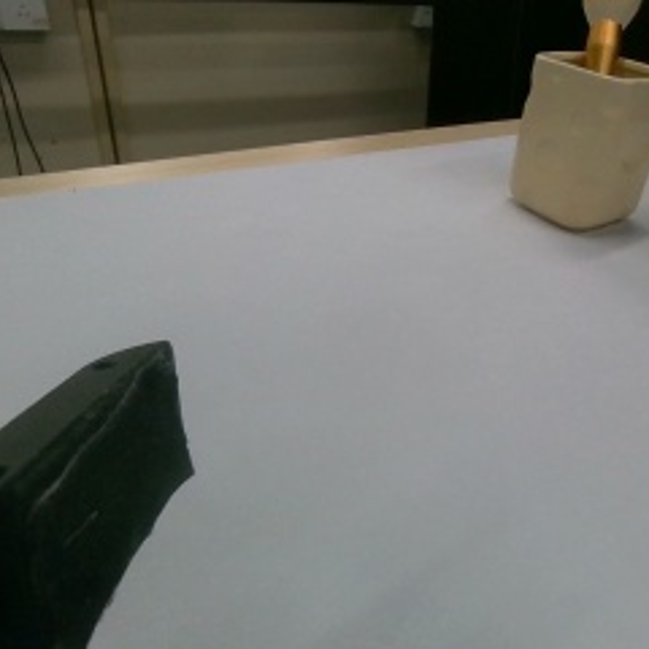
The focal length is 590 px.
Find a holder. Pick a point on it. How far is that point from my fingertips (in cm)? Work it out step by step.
Where the fingertips would meet: at (448, 363), depth ≈ 11.4 cm
Holder: at (593, 133), depth ≈ 38.8 cm
Ahead = object depth − fingertip depth = 38.8 − 11.4 = 27.4 cm
Right of the fingertips ≈ 12.0 cm
Down from the fingertips ≈ -13.4 cm
Total distance = √(ahead² + right² + down²) = √(27.4² + 12.0² + (-13.4)²) = 32.8 cm
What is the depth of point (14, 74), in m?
1.231
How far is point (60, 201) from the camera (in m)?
0.391
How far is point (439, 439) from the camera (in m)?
0.244
